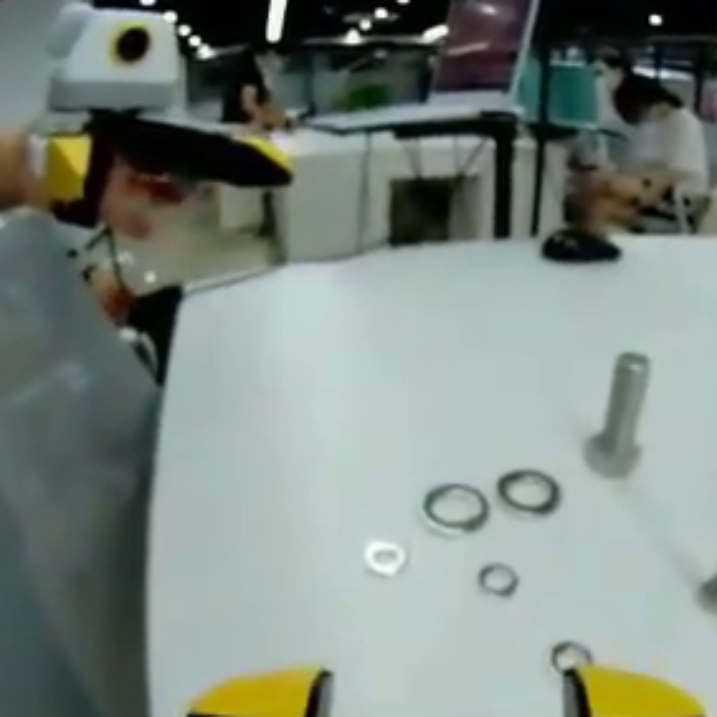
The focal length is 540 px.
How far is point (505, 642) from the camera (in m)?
0.20
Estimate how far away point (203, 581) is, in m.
0.23
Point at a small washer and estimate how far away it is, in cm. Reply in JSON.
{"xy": [528, 492], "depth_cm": 27.7}
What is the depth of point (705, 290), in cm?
54.6
